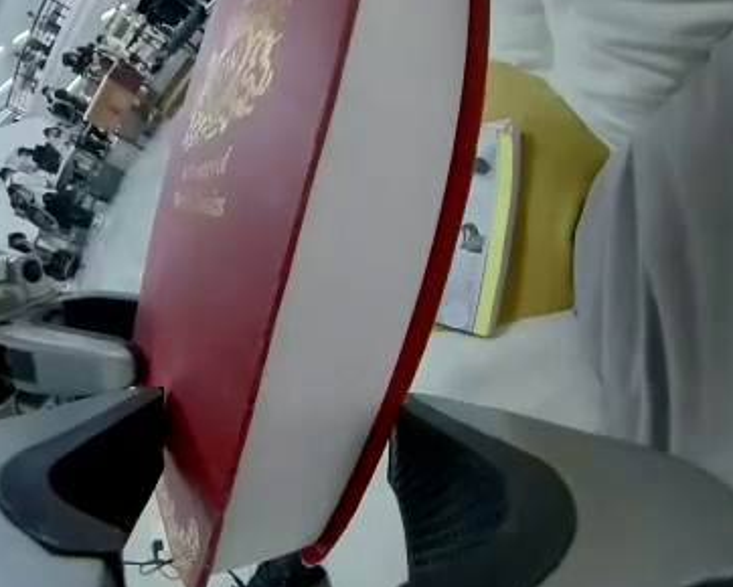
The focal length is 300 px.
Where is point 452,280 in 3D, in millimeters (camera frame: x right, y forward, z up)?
(74, 271, 10)

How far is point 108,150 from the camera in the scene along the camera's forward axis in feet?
8.859

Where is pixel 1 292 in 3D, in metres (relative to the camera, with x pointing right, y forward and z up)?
(-0.228, 0.107, -0.010)

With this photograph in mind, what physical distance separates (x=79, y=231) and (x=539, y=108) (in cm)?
515.5

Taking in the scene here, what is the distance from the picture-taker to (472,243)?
0.263 meters

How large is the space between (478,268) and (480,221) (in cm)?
3.9

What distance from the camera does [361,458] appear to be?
76mm

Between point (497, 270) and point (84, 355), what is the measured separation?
285 millimetres

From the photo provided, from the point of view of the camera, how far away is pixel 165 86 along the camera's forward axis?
2211 mm

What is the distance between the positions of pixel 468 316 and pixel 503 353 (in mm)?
39

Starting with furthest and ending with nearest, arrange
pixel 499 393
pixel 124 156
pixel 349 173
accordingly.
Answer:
pixel 124 156
pixel 499 393
pixel 349 173

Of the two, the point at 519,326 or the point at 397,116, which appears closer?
the point at 397,116

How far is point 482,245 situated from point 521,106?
0.465 feet

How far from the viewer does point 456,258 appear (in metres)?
0.271

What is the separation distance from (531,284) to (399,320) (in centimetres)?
21.3

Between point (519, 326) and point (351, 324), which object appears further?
point (519, 326)

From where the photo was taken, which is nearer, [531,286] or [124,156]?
[531,286]

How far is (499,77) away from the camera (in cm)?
28.2

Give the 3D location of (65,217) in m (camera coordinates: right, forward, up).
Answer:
(-4.048, 2.777, 0.945)

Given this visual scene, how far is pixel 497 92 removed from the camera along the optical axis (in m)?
0.278

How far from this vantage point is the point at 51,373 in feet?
0.348

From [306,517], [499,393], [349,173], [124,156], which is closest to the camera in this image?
[349,173]

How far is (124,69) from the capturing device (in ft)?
6.479
